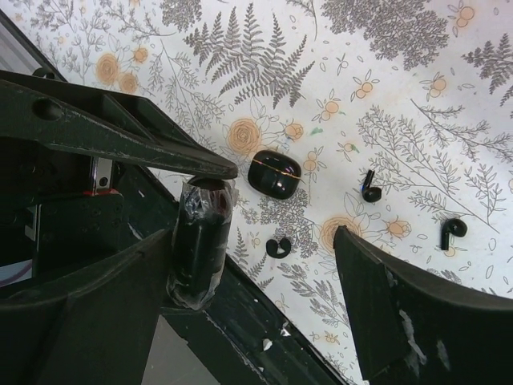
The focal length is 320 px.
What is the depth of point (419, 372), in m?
0.074
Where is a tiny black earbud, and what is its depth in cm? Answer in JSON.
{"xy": [271, 245], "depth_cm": 33.6}
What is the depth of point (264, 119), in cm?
33.8
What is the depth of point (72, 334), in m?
0.069
